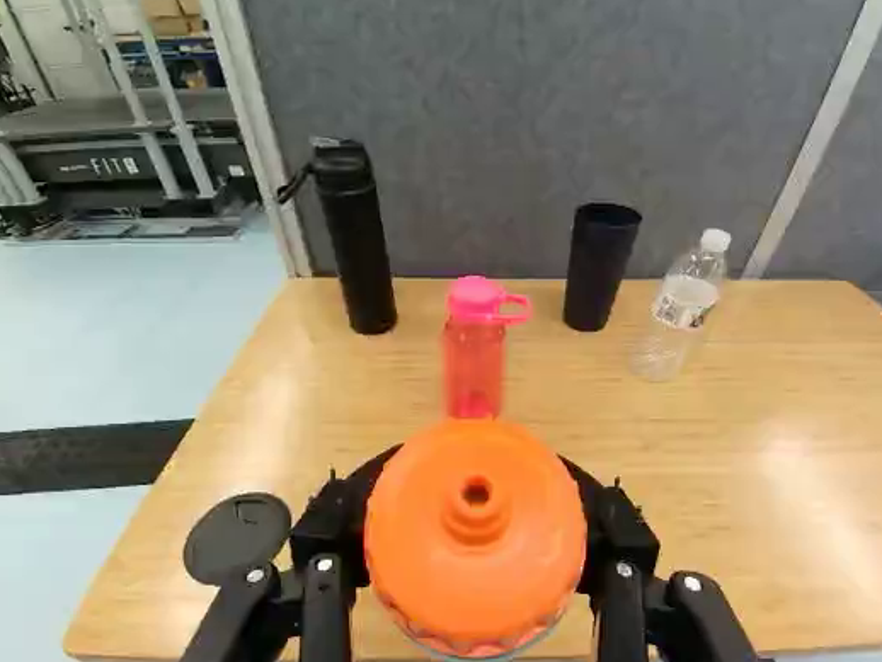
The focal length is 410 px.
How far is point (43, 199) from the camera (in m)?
2.388
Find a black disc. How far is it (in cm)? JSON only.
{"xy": [239, 538], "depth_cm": 38.3}
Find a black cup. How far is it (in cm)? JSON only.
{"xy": [603, 266], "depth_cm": 56.0}
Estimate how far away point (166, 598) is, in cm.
34.3
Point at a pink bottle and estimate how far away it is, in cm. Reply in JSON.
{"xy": [474, 368], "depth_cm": 42.8}
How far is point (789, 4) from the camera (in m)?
0.523
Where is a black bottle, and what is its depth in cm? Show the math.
Position in the image: (360, 249)
Endpoints: (316, 138), (355, 331)
Span in the image = √((355 − 316)² + (331 − 138)²) = 197 px
Actual span ≈ 25.4 cm
Distance from the camera = focal length × actual span ÷ span in the image = 410 × 25.4 ÷ 197 = 52.9 cm
